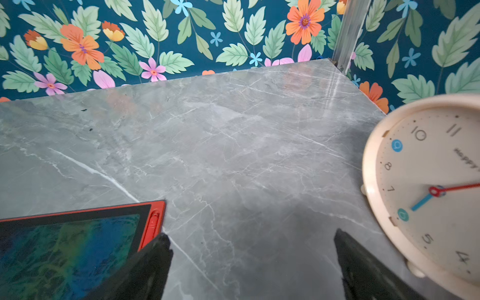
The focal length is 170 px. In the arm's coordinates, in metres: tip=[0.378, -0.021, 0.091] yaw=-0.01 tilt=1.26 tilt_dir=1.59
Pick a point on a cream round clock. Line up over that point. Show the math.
Cream round clock: at (428, 187)
Spot straight below the gripper: (249, 277)
Gap right in the picture ≈ 0.153 m
Gap up in the picture ≈ 0.048 m
Picture right, in the arm's axes = (cos(yaw), sin(yaw)) = (cos(-0.01), sin(-0.01)) = (1.000, -0.010)
Picture up, in the arm's axes = (-sin(yaw), cos(yaw)) = (0.010, 1.000)
Move = gap right · picture right + gap up · picture up = 0.153 · (1.000, -0.010) + 0.048 · (0.010, 1.000) = (0.153, 0.046) m
Goal = tip + move = (0.378, -0.021) + (0.153, 0.046) = (0.531, 0.025) m
Distance to move = √(0.153² + 0.046²) = 0.160 m
Already lined up (within 0.02 m)? 0.160 ≥ 0.02, so no
